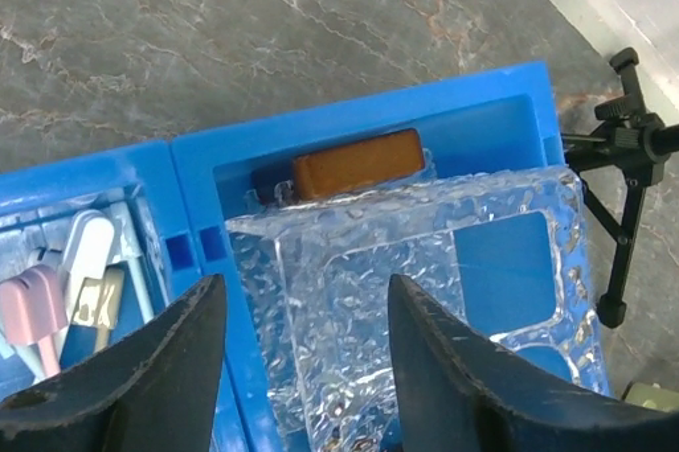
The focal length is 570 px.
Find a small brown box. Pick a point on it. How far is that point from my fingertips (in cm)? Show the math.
Where the fingertips would meet: pixel (306, 290), depth ≈ 14.9 cm
Small brown box: pixel (340, 169), depth ≈ 23.1 cm
Forward = object depth - fingertip depth = 23.1 - 14.9 = 8.2 cm
Right of the fingertips ≈ 1.3 cm
Down from the fingertips ≈ -3.8 cm
Distance = sqrt(forward^2 + right^2 + down^2) = sqrt(8.2^2 + 1.3^2 + (-3.8)^2) = 9.1 cm
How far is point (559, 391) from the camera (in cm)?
7.6
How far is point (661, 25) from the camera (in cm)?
37.5
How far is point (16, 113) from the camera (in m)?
0.27
